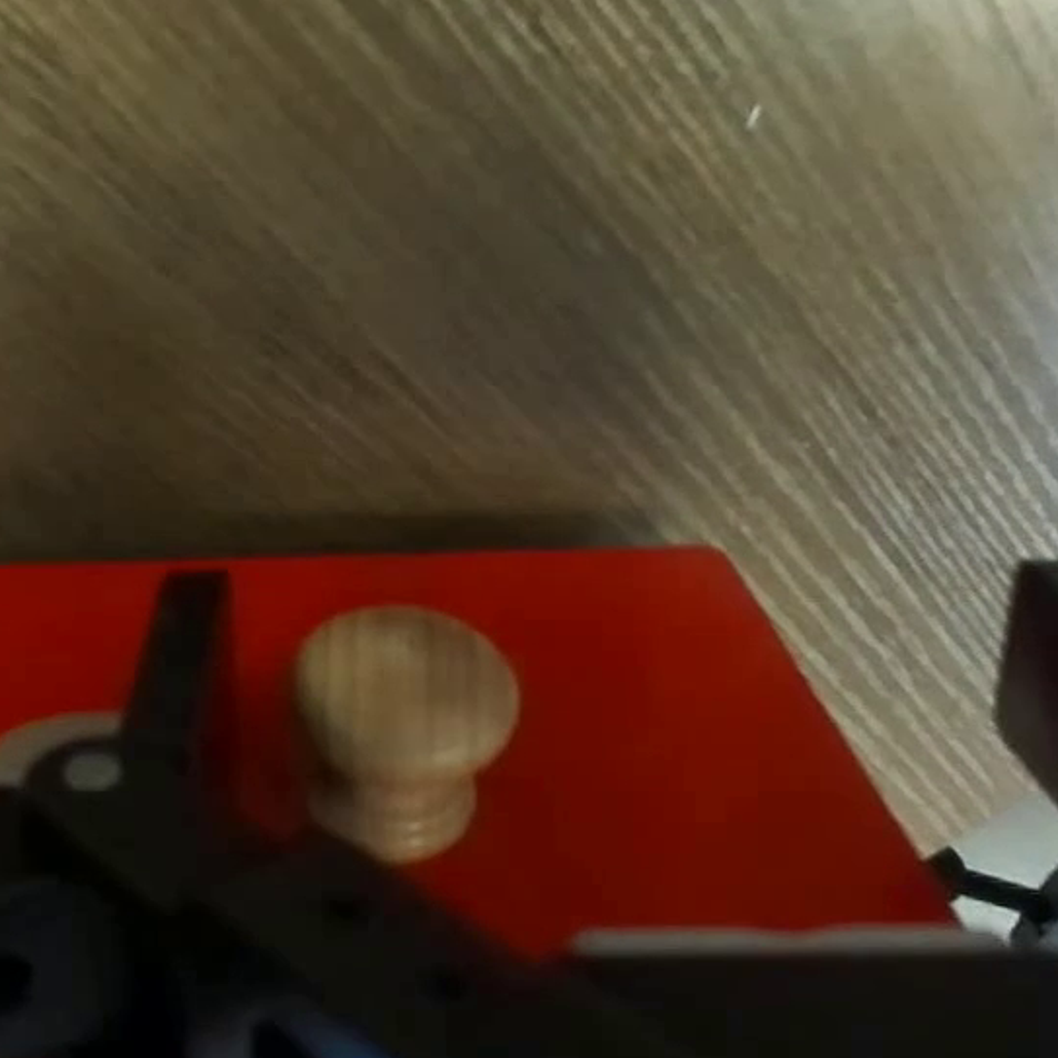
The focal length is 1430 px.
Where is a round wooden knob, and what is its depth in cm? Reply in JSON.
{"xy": [410, 696], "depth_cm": 15.7}
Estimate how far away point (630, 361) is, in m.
0.200
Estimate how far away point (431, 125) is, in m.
0.176
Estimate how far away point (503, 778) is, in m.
0.165
